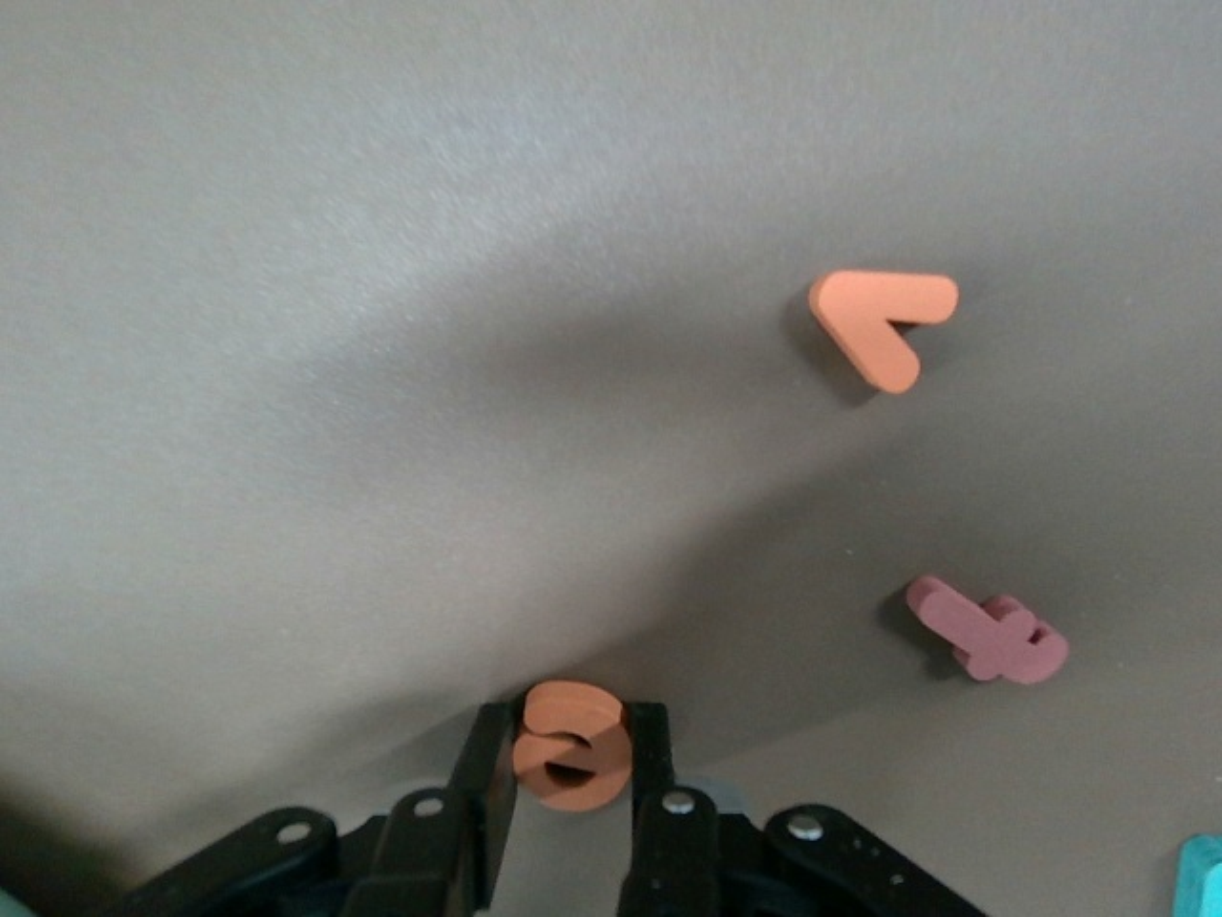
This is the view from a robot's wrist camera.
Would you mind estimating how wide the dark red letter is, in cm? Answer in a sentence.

The dark red letter is roughly 1.7 cm across.

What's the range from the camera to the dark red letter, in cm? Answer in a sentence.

Relative to the camera, the dark red letter sits at a depth of 15.0 cm.

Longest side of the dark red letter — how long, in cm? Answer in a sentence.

The object referred to as the dark red letter is roughly 3.4 cm long.

